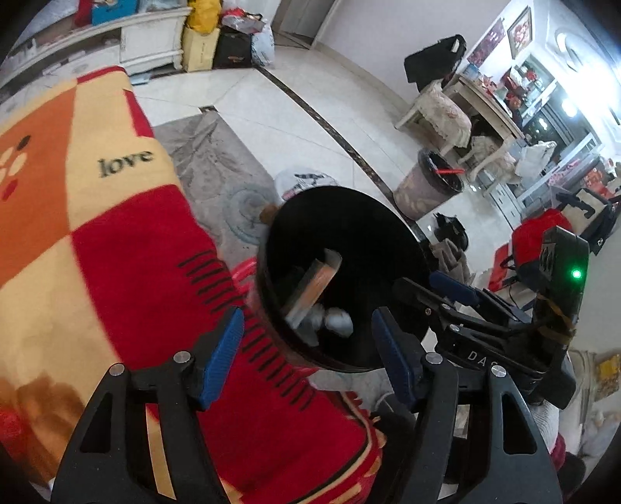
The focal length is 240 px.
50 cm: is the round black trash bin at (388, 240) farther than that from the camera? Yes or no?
No

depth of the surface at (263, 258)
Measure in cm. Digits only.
19.0

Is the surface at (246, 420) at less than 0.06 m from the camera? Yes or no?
No

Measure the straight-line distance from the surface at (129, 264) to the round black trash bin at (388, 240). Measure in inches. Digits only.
11.3

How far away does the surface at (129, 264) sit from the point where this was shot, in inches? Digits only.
5.2

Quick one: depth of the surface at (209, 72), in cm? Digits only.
117.3

